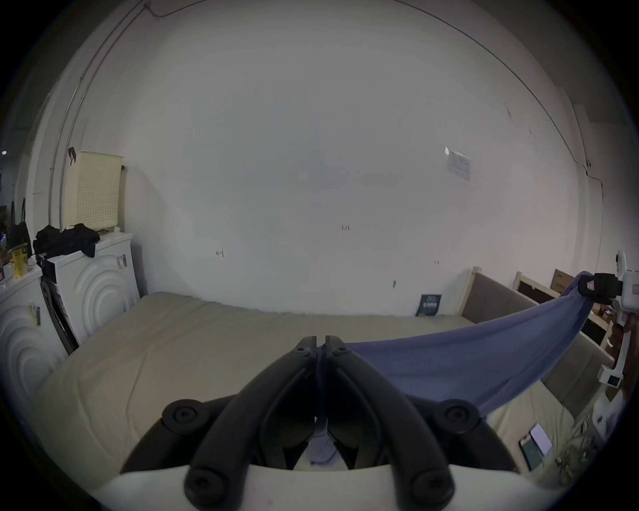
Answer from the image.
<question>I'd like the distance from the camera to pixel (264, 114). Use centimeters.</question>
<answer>76.9cm.</answer>
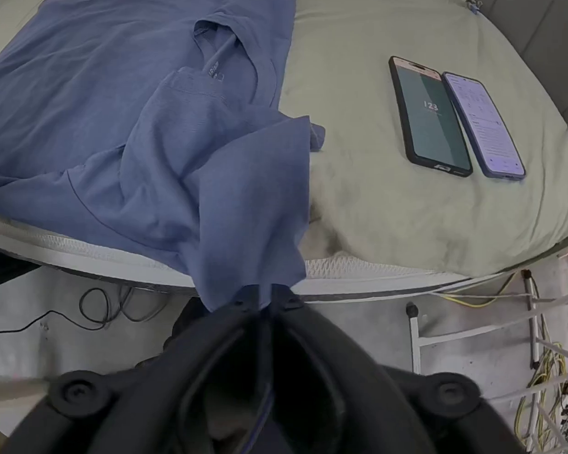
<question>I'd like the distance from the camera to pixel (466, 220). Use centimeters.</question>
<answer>20.8cm.</answer>
